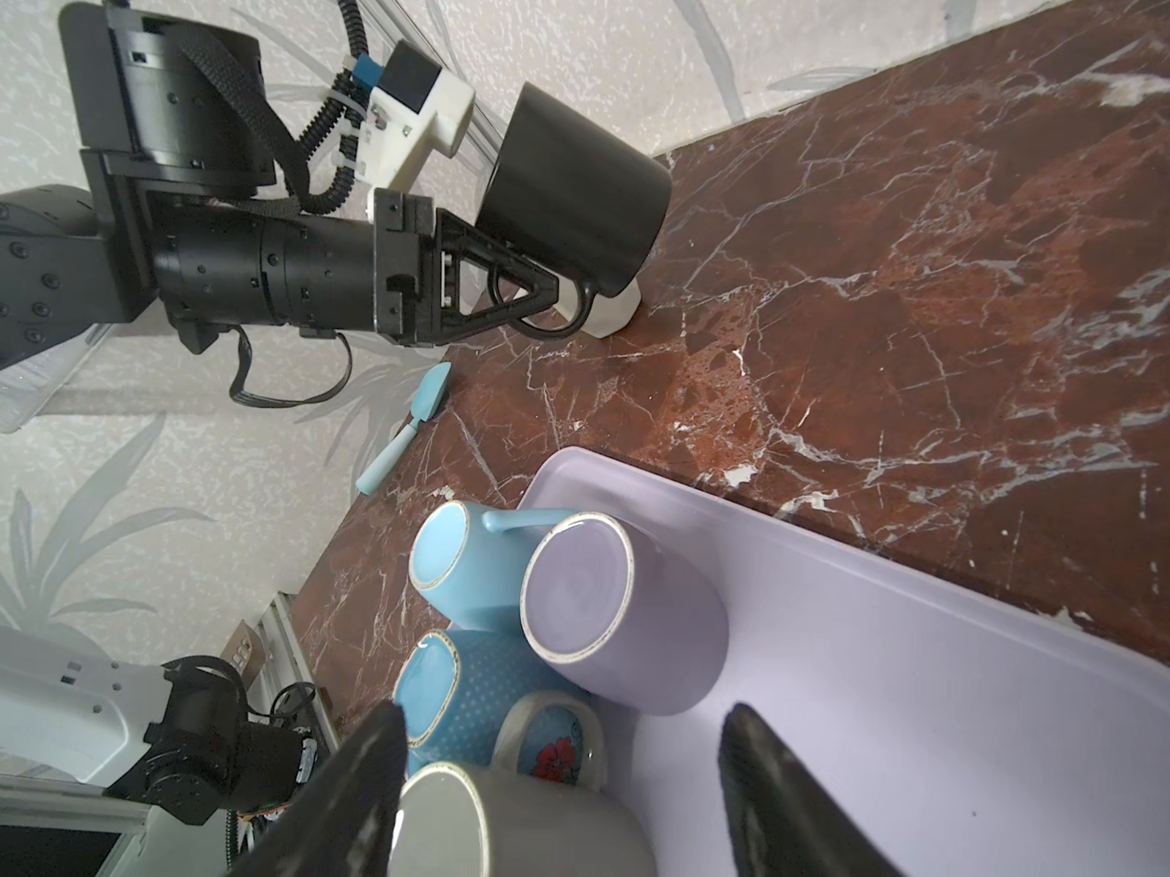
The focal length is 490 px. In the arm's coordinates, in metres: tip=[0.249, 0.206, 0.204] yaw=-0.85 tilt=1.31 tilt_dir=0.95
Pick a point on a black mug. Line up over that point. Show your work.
Black mug: pixel (570, 196)
Spot straight below the gripper: (848, 836)
Offset right in the image ≈ 0.005 m (measured in the arm's xy plane; from this camera angle, the point appears left of the landing spot)
Offset up in the image ≈ 0.243 m
Image right, in the arm's axes = (cos(yaw), sin(yaw)) = (cos(-0.85), sin(-0.85)) = (0.660, -0.751)
Image up, in the arm's axes = (-sin(yaw), cos(yaw)) = (0.751, 0.660)
Move = offset right × image right + offset up × image up = 0.005 × (0.660, -0.751) + 0.243 × (0.751, 0.660) = (0.186, 0.157) m
Goal = tip + move = (0.249, 0.206) + (0.186, 0.157) = (0.435, 0.363) m
Length of the move = √(0.186² + 0.157²) = 0.243 m
Lined up before moving (within 0.02 m)? 0.243 ≥ 0.02, so no
